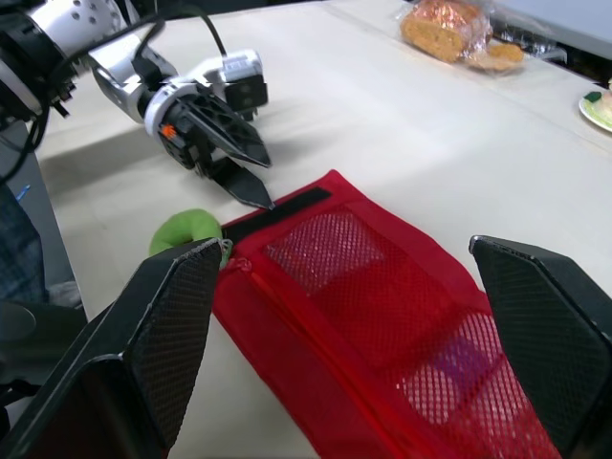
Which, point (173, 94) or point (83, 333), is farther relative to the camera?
point (173, 94)

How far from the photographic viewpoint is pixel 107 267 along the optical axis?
0.939ft

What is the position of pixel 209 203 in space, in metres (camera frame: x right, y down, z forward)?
(-0.091, -0.024, 0.339)

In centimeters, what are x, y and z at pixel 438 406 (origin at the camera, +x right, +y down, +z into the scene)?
(7.7, 10.6, 22.1)

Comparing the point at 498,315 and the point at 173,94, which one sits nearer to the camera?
the point at 498,315

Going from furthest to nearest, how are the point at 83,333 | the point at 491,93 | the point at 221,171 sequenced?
the point at 491,93 → the point at 221,171 → the point at 83,333

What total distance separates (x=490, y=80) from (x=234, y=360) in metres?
0.566

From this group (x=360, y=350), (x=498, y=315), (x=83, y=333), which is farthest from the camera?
(x=360, y=350)

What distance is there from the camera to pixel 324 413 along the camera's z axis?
22.2 cm

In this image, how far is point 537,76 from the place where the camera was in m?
0.596

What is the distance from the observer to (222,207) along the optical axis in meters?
0.337

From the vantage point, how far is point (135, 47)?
0.316 metres

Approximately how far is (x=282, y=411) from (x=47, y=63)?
32.2cm

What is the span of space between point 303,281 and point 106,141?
276mm

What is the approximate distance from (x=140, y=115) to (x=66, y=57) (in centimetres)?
7.0

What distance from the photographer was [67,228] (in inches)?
12.24

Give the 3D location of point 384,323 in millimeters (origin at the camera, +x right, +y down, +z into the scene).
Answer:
(53, 66, 261)

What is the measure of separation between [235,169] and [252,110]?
0.063 metres

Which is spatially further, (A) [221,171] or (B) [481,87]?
(B) [481,87]

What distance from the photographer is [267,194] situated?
341 millimetres

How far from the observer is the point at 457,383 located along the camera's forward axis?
0.751 feet

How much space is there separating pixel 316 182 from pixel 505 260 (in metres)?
0.287

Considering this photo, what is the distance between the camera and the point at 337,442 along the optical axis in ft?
0.696
